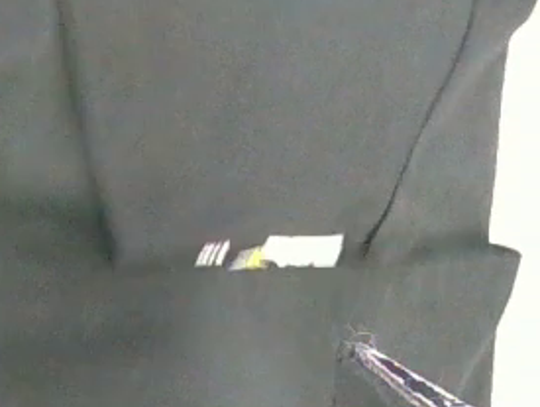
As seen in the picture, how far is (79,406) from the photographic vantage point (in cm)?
21.9

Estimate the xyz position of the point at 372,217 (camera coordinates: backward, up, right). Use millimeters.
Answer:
(-294, -6, 37)

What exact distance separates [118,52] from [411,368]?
0.552 feet

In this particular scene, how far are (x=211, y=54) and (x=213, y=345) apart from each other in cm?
9.2

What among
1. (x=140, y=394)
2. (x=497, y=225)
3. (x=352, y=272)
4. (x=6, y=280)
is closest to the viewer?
(x=6, y=280)

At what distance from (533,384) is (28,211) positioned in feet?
0.928

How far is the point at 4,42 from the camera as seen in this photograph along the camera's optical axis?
20.3cm

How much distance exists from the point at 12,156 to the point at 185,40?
6.3cm

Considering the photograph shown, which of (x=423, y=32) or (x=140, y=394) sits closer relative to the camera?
(x=140, y=394)

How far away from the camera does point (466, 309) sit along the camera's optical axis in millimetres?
326

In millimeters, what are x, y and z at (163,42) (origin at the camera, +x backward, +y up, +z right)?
(-227, 47, -31)

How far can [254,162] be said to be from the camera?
9.86 inches

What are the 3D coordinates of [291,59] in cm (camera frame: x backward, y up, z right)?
(-26.0, 4.6, 0.6)

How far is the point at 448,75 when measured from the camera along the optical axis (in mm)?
313

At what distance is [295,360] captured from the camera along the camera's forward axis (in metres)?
0.274

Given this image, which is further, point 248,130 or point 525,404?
point 525,404

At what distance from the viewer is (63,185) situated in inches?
8.29

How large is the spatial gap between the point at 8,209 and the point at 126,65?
0.173ft

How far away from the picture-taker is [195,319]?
0.242 meters

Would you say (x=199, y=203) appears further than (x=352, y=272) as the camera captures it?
No

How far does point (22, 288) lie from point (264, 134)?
9.3 centimetres

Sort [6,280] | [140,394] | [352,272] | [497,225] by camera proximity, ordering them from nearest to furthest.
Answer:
[6,280] < [140,394] < [352,272] < [497,225]

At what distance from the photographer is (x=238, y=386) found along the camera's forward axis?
258mm
